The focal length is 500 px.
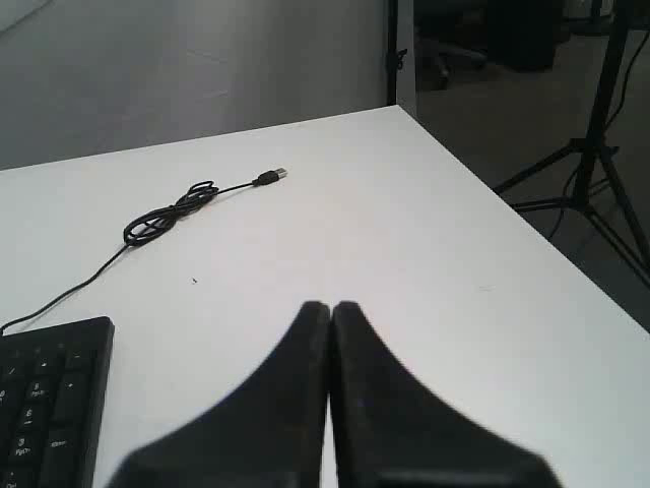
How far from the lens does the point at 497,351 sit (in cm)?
32.1

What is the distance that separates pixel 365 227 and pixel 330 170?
0.118 metres

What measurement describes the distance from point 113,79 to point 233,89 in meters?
0.230

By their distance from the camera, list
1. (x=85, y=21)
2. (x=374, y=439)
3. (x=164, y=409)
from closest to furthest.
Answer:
(x=374, y=439) → (x=164, y=409) → (x=85, y=21)

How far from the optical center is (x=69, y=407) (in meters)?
0.287

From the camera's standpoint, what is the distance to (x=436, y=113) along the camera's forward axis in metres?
2.645

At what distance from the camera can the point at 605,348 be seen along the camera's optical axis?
31.7cm

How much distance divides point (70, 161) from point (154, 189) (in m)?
0.157

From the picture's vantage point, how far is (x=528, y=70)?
3149 mm

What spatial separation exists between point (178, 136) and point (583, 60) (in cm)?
304.1

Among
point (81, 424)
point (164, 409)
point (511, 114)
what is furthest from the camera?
point (511, 114)

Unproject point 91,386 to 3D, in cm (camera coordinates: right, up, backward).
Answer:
(-13.8, -9.7, -30.0)

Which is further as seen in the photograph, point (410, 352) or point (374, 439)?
point (410, 352)

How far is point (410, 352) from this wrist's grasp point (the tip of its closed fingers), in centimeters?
21.8

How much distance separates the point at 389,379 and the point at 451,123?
258.4cm

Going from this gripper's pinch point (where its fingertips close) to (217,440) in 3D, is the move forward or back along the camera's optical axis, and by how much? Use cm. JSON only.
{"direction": "back", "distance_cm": 6.1}

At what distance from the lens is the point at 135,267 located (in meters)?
0.423

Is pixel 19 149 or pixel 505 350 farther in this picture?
pixel 19 149

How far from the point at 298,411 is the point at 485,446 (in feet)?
0.080

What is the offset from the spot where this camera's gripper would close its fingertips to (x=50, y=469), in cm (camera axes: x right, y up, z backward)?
(-14.2, -9.2, -13.8)

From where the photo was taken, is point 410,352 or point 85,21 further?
point 85,21

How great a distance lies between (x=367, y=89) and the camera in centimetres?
113.8

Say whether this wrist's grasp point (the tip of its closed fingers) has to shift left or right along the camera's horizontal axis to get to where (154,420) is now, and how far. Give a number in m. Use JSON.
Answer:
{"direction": "left", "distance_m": 0.102}

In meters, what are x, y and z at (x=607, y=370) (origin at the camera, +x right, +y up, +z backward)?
(0.170, -0.088, -0.303)

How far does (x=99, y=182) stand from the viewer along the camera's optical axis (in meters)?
0.560

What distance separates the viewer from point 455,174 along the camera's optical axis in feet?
1.701

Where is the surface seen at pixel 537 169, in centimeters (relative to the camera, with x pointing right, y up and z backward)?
(56.7, 14.3, -134.0)
